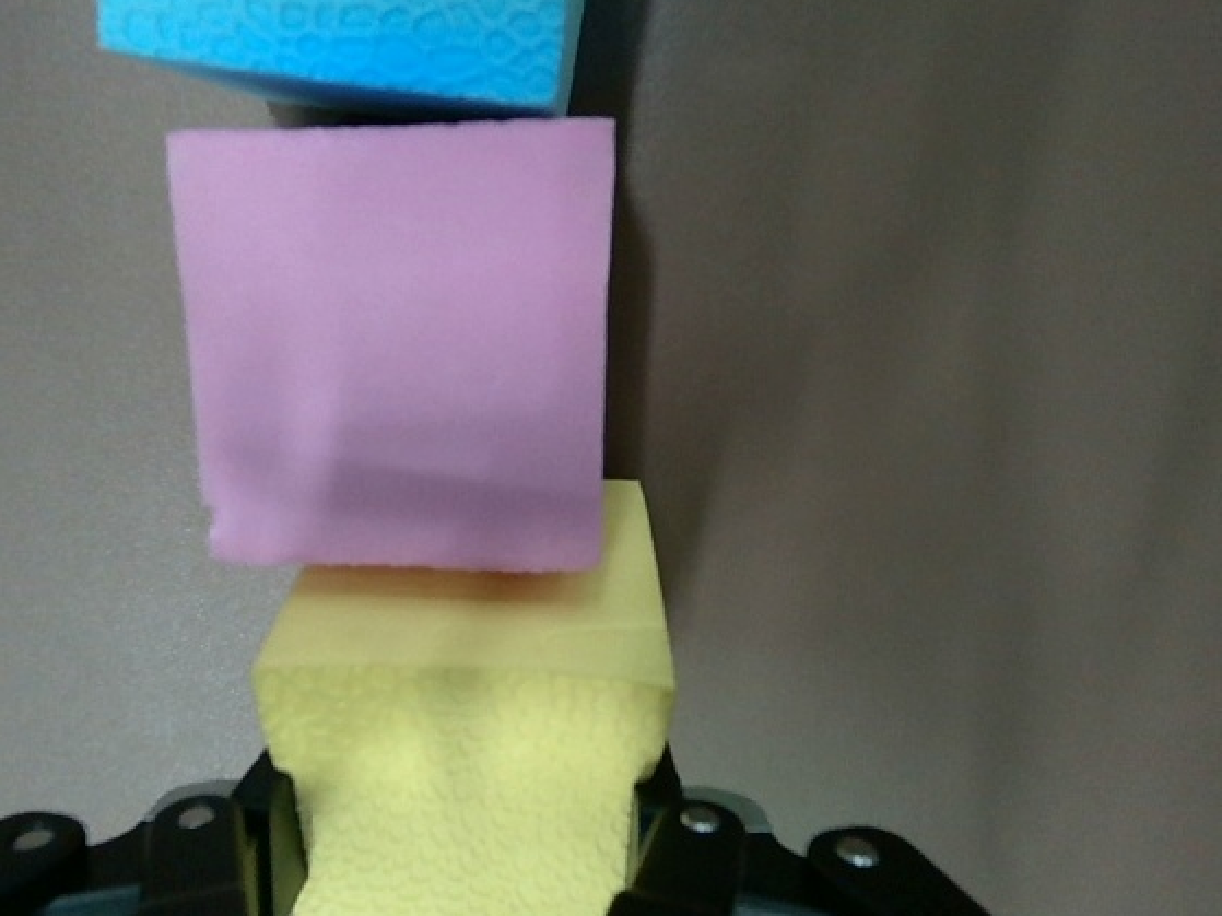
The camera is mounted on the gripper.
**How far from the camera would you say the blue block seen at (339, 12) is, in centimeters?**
About 10.4 centimeters.

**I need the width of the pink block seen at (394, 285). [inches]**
About 2.3 inches.

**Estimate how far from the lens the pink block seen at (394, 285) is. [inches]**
About 4.5 inches.

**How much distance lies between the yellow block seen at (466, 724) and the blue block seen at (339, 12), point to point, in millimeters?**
About 96 millimeters.

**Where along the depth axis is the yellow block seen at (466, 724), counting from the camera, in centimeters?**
About 12.0 centimeters.

